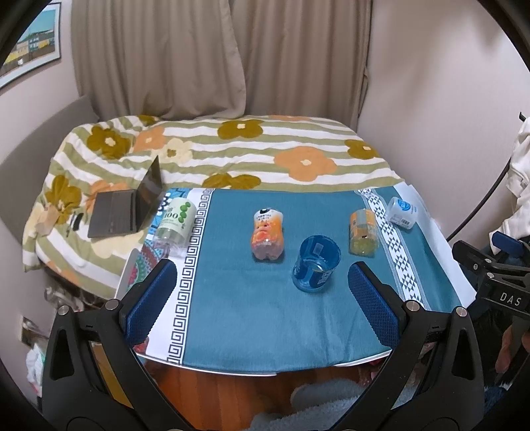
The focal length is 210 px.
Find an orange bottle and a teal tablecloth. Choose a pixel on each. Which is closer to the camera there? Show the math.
Orange bottle: pixel (268, 233), depth: about 34.5 cm
Teal tablecloth: pixel (265, 318), depth: about 29.1 cm
Compare the depths: 29.1 < 34.5
Closer to the camera: teal tablecloth
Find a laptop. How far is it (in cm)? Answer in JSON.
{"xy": [127, 205], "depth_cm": 72.2}
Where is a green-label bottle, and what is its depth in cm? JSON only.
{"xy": [174, 222], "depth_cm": 35.3}
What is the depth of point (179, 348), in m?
0.239
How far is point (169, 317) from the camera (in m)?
0.277
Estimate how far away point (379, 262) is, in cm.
36.4
